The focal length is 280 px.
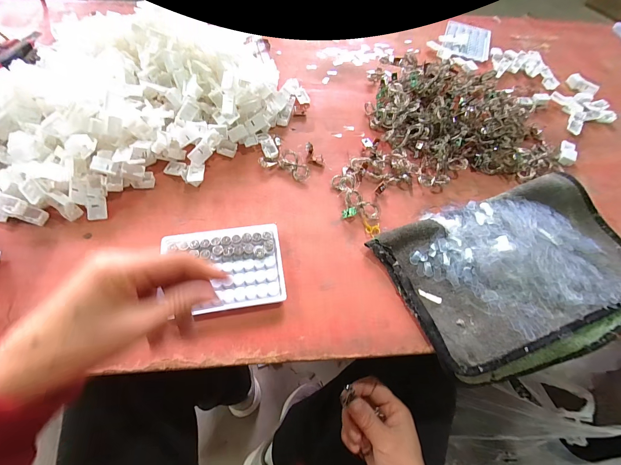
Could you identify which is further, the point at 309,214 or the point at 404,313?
the point at 309,214

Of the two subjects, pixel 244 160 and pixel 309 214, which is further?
pixel 244 160

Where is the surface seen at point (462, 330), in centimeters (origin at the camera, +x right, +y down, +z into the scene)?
(15.6, 10.2, 28.9)

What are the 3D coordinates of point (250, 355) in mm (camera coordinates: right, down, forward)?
(-59, 120, 273)

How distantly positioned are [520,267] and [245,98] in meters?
0.41

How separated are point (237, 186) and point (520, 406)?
602mm

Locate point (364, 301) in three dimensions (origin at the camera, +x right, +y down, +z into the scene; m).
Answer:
(0.059, 0.076, 0.307)

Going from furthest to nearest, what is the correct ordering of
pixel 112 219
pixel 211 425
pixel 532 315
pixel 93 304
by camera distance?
pixel 211 425 > pixel 112 219 > pixel 532 315 > pixel 93 304

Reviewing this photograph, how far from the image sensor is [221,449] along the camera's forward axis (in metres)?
0.65

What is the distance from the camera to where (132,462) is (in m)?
0.29

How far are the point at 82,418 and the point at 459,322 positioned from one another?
40.8 cm

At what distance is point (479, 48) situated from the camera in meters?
0.57

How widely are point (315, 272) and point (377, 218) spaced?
10.9 cm

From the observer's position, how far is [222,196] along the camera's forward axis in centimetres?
36.8

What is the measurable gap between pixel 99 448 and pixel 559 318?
0.50 meters

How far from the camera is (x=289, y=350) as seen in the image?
27.7cm

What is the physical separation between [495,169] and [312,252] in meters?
0.30

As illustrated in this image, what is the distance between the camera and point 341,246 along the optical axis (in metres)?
0.34

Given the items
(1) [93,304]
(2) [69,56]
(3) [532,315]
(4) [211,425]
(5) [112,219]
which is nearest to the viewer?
(1) [93,304]

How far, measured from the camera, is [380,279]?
321 mm

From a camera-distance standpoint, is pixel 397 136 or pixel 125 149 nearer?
pixel 125 149

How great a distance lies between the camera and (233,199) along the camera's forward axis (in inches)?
14.44

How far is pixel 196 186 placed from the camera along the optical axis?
0.37 m
